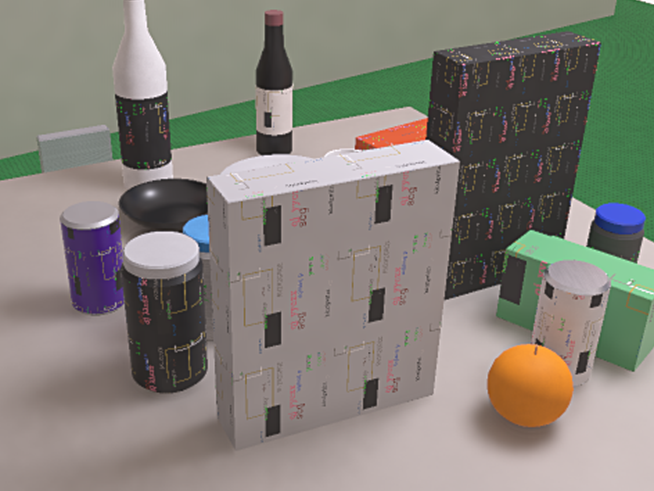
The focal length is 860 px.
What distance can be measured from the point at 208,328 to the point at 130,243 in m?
0.155

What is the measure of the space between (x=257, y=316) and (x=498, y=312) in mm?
382

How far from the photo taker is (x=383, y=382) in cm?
86.0

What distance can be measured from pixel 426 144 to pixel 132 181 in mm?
622

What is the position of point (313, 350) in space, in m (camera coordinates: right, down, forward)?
(-0.012, 0.097, 0.801)

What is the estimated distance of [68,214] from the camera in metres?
0.971

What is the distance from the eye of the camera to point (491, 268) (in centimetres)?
107.6

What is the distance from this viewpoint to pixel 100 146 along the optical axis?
2.746 m

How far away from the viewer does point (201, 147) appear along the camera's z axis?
4.795 feet

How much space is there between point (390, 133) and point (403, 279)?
2.100ft

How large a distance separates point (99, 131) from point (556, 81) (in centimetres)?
200.1

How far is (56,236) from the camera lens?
3.859 ft

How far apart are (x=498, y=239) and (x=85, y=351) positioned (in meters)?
0.504

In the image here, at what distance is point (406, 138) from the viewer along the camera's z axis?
1.398 metres

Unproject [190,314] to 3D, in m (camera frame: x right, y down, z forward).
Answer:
(-0.135, 0.068, 0.850)

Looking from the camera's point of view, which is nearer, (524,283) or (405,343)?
(405,343)

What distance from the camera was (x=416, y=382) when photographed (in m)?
0.881

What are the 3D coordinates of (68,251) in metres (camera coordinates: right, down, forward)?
(-0.294, 0.007, 0.973)

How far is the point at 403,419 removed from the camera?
866mm

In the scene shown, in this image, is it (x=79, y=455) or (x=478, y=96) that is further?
(x=478, y=96)
